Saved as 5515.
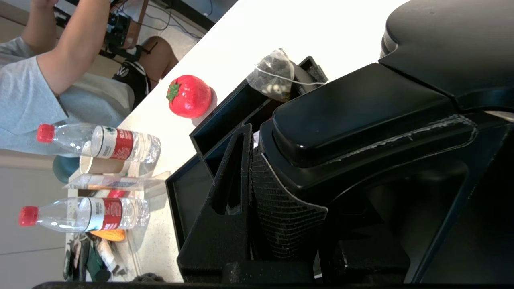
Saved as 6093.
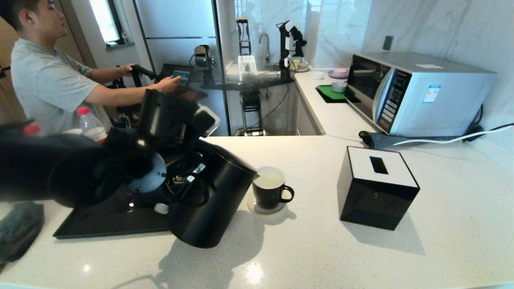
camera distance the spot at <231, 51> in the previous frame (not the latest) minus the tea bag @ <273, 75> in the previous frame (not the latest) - 192 millimeters
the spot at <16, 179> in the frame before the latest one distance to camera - 1701 millimeters
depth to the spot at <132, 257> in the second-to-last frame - 578 millimeters
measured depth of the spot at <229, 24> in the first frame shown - 468 millimeters
